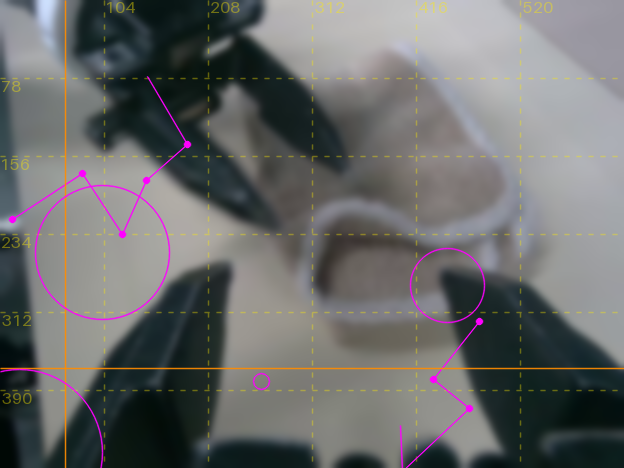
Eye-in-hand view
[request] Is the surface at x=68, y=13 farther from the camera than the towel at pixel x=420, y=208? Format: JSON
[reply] {"estimate": false}
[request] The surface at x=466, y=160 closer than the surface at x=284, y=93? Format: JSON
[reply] {"estimate": false}
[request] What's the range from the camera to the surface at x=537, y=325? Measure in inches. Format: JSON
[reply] {"estimate_in": 2.6}
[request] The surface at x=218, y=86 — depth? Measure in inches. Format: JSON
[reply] {"estimate_in": 6.9}
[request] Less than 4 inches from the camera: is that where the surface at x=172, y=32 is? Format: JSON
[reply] {"estimate": false}
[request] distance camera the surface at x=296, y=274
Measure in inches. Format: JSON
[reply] {"estimate_in": 6.6}
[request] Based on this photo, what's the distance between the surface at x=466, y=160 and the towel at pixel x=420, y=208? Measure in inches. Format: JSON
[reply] {"estimate_in": 1.6}
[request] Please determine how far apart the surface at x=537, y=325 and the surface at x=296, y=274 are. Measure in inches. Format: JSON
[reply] {"estimate_in": 4.4}
